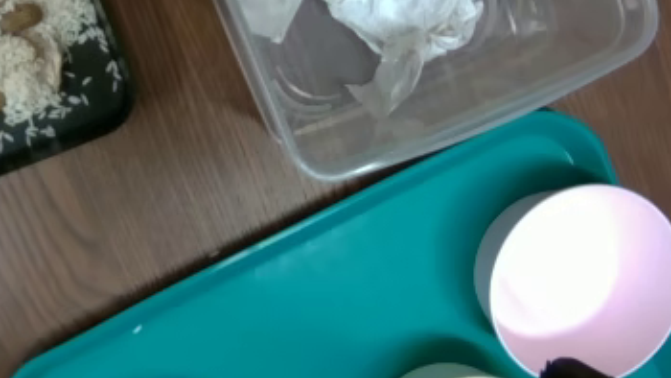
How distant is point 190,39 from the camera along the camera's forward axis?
0.356m

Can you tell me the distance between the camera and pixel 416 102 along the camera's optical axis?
14.58 inches

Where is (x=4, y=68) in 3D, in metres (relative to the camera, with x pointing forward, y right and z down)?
(0.317, -0.181, -0.066)

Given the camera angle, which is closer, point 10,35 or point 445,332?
point 10,35

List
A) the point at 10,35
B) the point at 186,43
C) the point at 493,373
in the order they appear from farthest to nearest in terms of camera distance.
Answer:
the point at 493,373 > the point at 186,43 > the point at 10,35

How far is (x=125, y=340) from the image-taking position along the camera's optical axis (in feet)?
1.224

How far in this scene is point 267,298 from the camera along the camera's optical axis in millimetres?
391

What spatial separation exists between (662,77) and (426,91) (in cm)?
16.6

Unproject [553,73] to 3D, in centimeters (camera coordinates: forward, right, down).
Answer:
(32.2, 10.5, -5.7)

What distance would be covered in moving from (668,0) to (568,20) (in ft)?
0.365

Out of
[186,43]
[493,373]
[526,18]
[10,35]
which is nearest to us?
[10,35]

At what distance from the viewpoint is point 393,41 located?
0.355 meters

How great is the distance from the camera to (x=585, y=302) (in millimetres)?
433

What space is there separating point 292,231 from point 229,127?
0.073 meters

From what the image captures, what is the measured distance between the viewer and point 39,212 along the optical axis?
1.144ft

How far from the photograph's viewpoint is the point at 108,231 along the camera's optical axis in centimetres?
36.1

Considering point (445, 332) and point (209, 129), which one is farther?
point (445, 332)

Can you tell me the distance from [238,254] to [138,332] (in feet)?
0.263

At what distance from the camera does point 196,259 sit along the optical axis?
377 mm

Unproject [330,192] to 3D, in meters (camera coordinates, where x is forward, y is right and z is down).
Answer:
(0.392, -0.004, 0.002)

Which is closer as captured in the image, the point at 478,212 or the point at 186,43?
the point at 186,43

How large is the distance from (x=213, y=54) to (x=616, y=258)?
282 millimetres

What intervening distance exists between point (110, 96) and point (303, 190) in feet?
0.425
